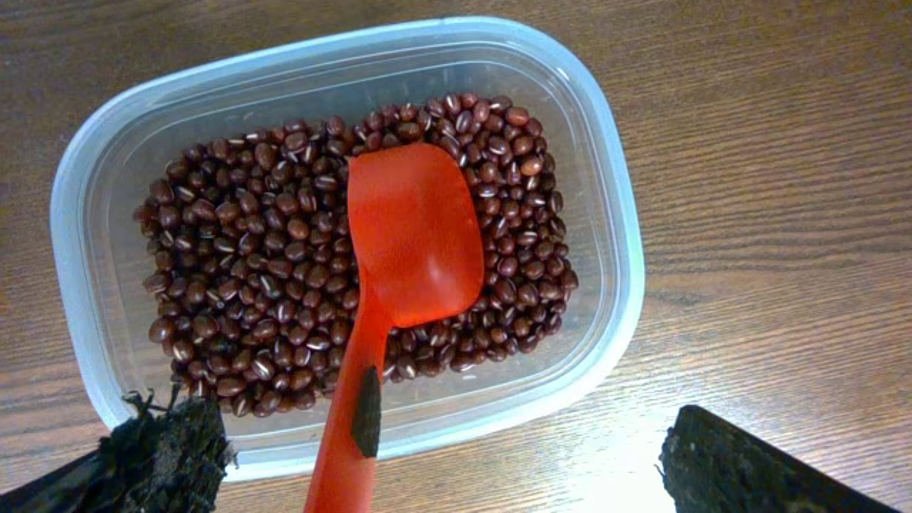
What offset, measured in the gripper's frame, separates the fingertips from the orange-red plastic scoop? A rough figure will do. Shift 1 centimeter to the left, 2 centimeters up and 5 centimeters forward.
